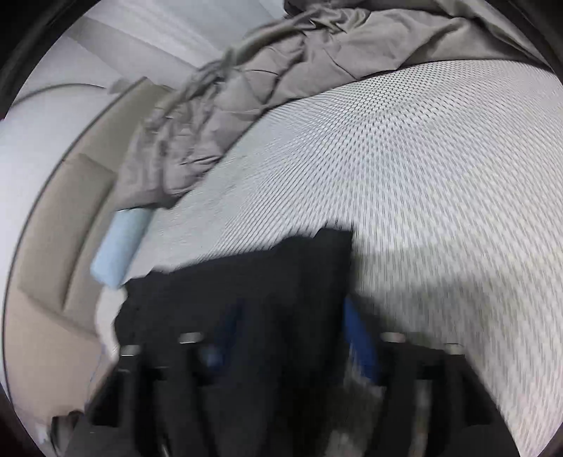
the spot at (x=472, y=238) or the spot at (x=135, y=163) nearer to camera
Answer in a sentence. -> Between the spot at (x=472, y=238) and the spot at (x=135, y=163), the one more in the foreground is the spot at (x=472, y=238).
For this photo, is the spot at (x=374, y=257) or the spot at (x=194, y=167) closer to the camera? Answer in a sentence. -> Looking at the spot at (x=374, y=257) and the spot at (x=194, y=167), the camera sits closer to the spot at (x=374, y=257).
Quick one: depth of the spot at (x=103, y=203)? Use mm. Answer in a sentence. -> From the lens, the spot at (x=103, y=203) is about 897 millimeters away.
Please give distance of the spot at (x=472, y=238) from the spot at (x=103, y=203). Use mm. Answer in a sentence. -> The estimated distance from the spot at (x=103, y=203) to the spot at (x=472, y=238) is 1446 millimeters.
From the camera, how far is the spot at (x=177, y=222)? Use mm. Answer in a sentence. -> Relative to the camera, the spot at (x=177, y=222) sits at a depth of 497 millimeters.
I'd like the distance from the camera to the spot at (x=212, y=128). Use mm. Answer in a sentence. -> The depth of the spot at (x=212, y=128) is 493 millimeters.
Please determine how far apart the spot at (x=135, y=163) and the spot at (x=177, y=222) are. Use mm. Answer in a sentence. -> The spot at (x=135, y=163) and the spot at (x=177, y=222) are 478 millimeters apart.
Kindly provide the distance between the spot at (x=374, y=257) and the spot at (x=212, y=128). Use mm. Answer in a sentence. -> Between the spot at (x=374, y=257) and the spot at (x=212, y=128), the distance is 531 millimeters.
